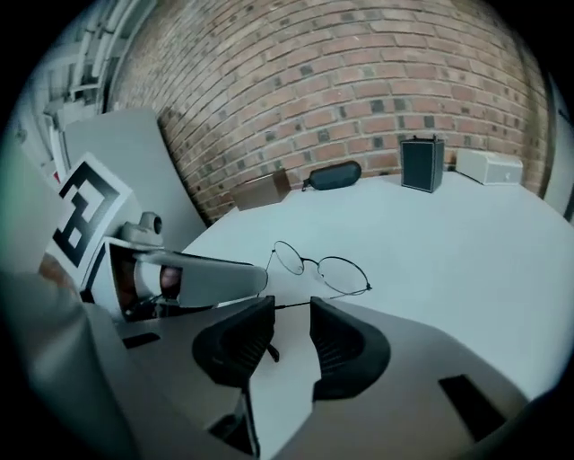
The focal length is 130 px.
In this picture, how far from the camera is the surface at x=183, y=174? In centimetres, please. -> Depth: 67.6 centimetres.
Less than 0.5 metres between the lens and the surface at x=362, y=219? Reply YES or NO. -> YES.
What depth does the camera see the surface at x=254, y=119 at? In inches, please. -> Its depth is about 16.5 inches.
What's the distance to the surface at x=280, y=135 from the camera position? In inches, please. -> Roughly 17.1 inches.
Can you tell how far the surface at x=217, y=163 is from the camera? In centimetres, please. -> About 57.6 centimetres.
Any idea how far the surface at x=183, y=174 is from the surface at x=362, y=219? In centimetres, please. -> Looks like 96.3 centimetres.
